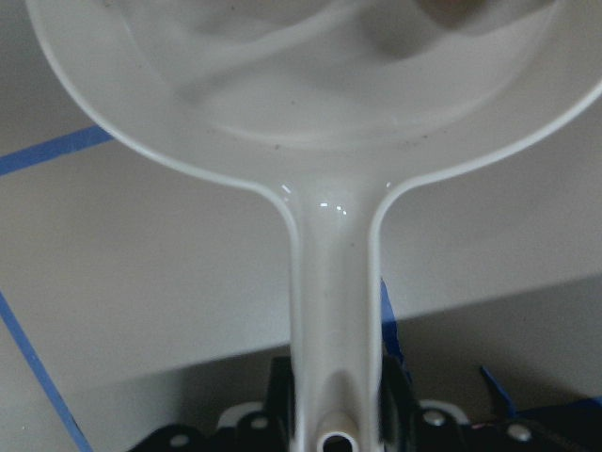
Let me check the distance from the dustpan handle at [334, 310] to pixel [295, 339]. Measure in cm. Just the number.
1.6
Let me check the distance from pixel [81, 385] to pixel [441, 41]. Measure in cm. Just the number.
30.2
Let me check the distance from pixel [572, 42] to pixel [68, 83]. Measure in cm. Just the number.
18.6
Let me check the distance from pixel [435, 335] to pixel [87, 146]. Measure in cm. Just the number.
22.5
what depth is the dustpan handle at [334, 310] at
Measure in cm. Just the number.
14.2
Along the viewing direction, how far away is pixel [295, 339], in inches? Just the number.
5.6
